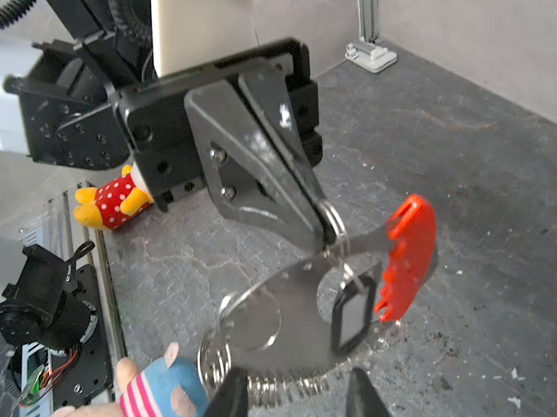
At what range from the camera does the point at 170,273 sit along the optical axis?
53.1 centimetres

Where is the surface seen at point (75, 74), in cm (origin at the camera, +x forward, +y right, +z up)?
(23.6, -13.8, 8.7)

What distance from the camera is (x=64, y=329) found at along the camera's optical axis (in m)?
0.461

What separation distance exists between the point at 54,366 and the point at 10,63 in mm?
398

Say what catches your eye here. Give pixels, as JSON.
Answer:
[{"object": "red plastic segment", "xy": [409, 263]}, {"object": "keyring", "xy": [284, 309]}, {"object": "keys", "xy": [351, 320]}]

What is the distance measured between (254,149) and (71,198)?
2.251ft

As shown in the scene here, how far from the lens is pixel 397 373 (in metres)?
0.373

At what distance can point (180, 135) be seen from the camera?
0.514 ft

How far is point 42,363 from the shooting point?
1.603 ft

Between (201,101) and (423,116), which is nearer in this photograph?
(201,101)

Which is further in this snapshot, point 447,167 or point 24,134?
point 447,167

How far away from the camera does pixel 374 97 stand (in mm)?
651

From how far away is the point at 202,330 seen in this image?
464 millimetres

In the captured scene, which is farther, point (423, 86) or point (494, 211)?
point (423, 86)

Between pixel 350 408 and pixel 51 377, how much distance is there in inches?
20.67

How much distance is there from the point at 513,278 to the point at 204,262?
0.414 metres

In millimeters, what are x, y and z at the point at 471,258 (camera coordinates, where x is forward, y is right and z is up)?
(422, 247, -60)

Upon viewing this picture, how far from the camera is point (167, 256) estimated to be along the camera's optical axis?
551mm
